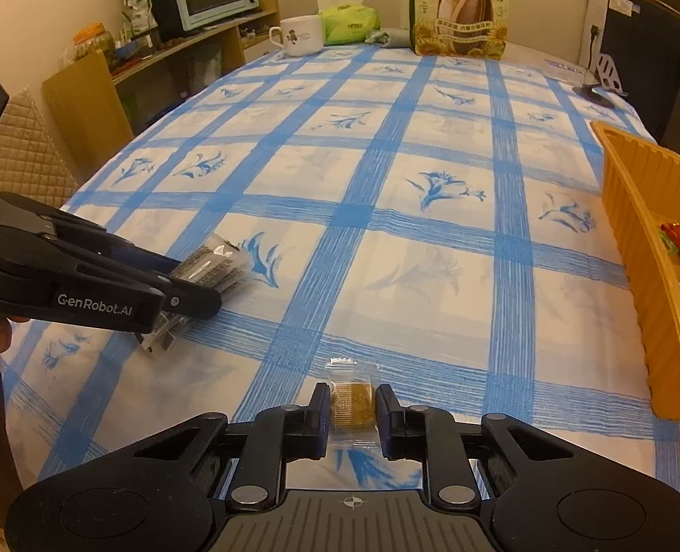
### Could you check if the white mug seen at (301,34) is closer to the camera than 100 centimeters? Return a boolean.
True

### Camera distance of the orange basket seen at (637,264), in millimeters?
Approx. 179 millimeters.

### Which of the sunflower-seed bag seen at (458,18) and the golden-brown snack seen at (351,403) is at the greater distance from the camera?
The sunflower-seed bag.

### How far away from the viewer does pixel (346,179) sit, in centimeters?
Approx. 29.6 centimeters.

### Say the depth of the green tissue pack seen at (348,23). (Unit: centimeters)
Approx. 65.0 centimeters.

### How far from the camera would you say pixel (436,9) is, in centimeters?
Approx. 50.1 centimeters.

